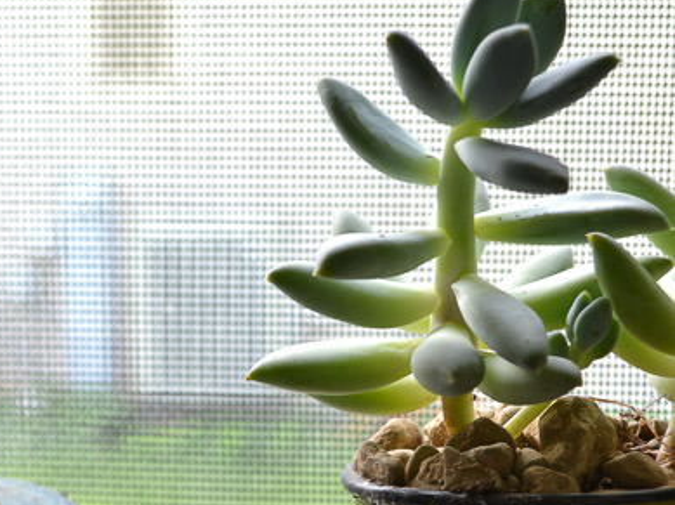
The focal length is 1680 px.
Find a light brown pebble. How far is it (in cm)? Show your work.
Position in the image: (576, 438)
Endpoints: (557, 400), (597, 476)
Size in the image = sqrt((597 - 557)^2 + (476 - 400)^2) = 86 px
Physical size: about 2.0 cm
Distance from the camera = focal length * physical size / size in the image = 1680 * 2.0 / 86 = 39.1 cm
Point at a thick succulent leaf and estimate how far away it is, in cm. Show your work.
Position in the image: (571, 219)
Endpoints: (476, 226), (661, 212)
Size in the image = sqrt((661 - 476)^2 + (226 - 212)^2) = 186 px
Physical size: about 4.1 cm
Distance from the camera = focal length * physical size / size in the image = 1680 * 4.1 / 186 = 37.0 cm
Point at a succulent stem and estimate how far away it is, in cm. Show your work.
Position in the image: (455, 254)
Endpoints: (452, 431), (455, 125)
Size in the image = sqrt((455 - 452)^2 + (431 - 125)^2) = 306 px
Physical size: about 6.9 cm
Distance from the camera = focal length * physical size / size in the image = 1680 * 6.9 / 306 = 37.9 cm
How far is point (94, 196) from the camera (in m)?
0.513
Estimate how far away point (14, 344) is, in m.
0.527
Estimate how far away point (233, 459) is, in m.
0.522
